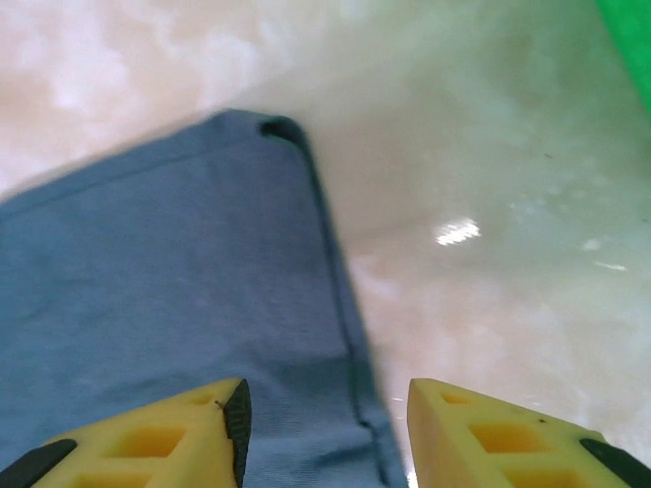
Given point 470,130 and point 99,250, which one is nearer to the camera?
point 470,130

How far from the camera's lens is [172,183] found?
0.430ft

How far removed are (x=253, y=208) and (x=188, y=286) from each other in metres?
0.035

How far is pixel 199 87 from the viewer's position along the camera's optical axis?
0.127 metres

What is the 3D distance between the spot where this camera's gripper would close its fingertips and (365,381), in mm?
38

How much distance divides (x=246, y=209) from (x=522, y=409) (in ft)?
0.304

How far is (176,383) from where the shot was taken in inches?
5.45

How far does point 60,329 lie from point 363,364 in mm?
109

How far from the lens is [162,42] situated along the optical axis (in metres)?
0.127

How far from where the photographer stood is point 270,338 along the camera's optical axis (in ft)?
0.432

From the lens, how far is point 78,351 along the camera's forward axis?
142 mm

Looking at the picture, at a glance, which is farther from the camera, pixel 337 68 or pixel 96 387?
pixel 96 387

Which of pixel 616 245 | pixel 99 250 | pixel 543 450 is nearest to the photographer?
pixel 543 450

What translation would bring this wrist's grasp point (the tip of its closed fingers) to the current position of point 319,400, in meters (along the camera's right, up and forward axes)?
(-0.003, -0.015, 0.038)

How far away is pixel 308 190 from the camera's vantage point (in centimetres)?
12.5

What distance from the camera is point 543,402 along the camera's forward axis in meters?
0.122

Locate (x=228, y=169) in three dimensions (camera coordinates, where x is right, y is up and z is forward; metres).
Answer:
(-0.031, 0.025, 0.128)

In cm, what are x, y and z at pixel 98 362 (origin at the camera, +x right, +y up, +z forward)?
(-8.1, -4.1, 14.2)

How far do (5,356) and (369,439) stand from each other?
13.6 cm

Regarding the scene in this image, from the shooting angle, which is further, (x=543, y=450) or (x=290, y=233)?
(x=290, y=233)

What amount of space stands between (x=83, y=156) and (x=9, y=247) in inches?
1.76

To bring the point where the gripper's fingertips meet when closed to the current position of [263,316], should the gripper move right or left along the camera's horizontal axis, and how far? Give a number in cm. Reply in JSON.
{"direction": "left", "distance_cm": 2.1}

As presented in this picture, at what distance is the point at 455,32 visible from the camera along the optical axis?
114 mm

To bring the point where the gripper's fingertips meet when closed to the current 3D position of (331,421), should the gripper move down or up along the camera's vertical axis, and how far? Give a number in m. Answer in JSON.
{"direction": "down", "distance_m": 0.022}

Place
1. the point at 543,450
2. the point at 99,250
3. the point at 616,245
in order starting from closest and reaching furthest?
1. the point at 543,450
2. the point at 616,245
3. the point at 99,250

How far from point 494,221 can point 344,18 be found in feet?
0.246

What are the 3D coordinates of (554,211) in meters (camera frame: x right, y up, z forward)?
(0.067, 0.011, 0.116)
